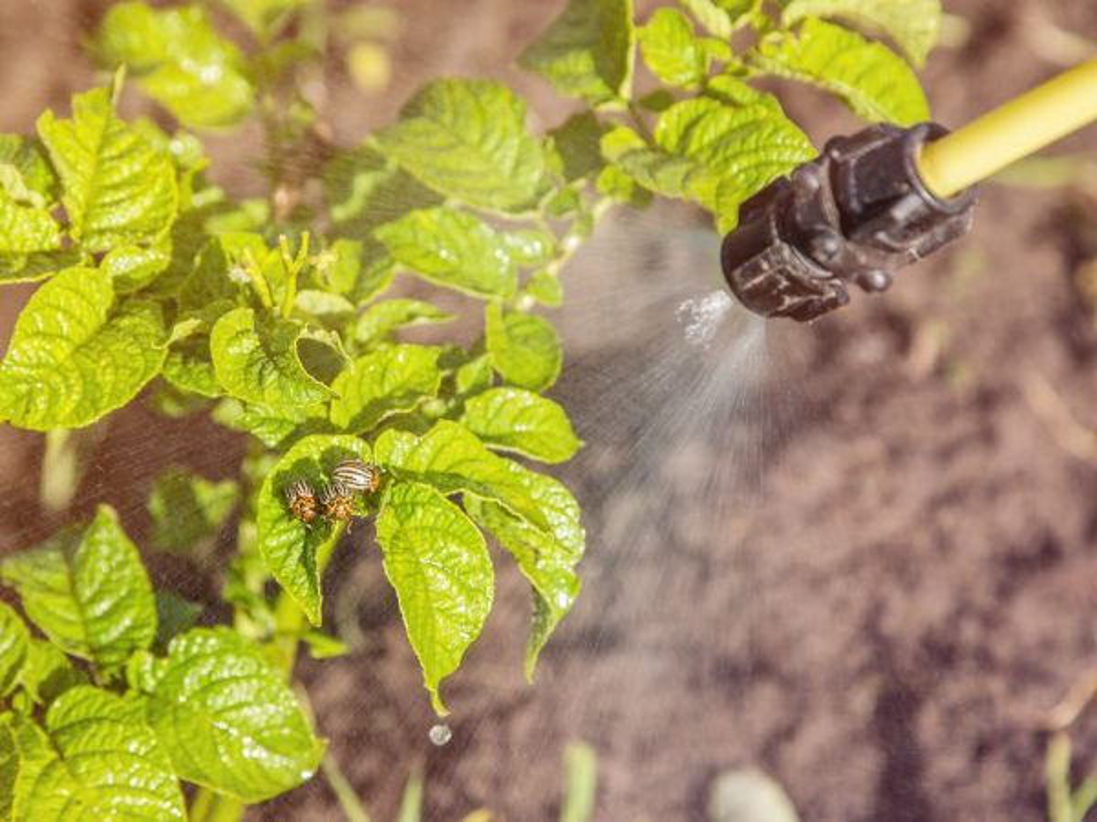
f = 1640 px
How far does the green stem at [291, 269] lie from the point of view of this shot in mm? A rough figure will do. 340 millimetres
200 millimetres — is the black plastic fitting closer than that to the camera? no
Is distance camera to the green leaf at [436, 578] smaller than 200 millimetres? no
